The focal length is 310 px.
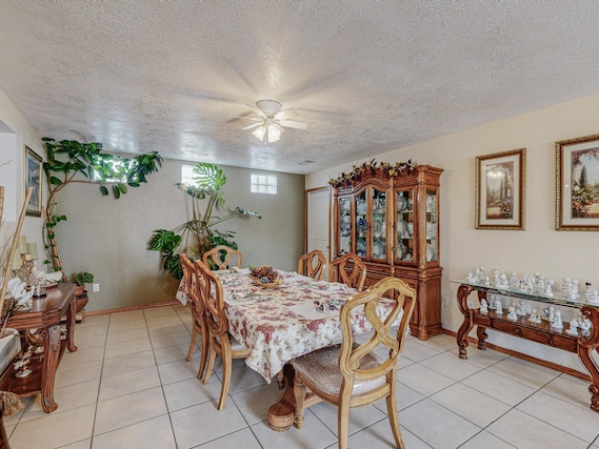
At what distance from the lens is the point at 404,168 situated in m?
3.52

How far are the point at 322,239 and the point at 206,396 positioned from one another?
3.69m

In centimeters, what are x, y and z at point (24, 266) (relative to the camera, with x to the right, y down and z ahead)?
(-208, 32, 240)

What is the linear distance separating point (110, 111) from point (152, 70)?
3.46ft

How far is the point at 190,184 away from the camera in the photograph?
492cm

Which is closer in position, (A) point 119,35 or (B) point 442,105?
(A) point 119,35

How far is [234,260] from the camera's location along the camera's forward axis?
213 inches

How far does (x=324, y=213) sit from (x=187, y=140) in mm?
2707

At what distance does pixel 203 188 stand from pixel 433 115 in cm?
351

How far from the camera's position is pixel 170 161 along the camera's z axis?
15.7 feet

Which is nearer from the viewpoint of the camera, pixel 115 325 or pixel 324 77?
pixel 324 77

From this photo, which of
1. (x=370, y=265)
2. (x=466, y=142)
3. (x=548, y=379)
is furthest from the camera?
(x=370, y=265)

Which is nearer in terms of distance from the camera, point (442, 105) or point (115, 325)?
point (442, 105)

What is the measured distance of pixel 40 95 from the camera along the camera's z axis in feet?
8.21

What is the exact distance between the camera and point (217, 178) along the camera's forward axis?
484 centimetres

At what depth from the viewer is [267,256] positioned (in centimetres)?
572

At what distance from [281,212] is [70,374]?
3.90 metres

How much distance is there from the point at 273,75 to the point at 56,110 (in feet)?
7.04

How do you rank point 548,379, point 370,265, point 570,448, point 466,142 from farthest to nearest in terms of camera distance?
point 370,265, point 466,142, point 548,379, point 570,448

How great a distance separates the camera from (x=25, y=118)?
303cm

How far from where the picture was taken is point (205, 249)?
15.9 ft

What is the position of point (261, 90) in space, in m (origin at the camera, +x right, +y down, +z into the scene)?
(-0.29, -1.02, 2.36)

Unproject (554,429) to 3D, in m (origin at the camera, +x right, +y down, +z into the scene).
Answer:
(1.57, 1.27, 1.86)
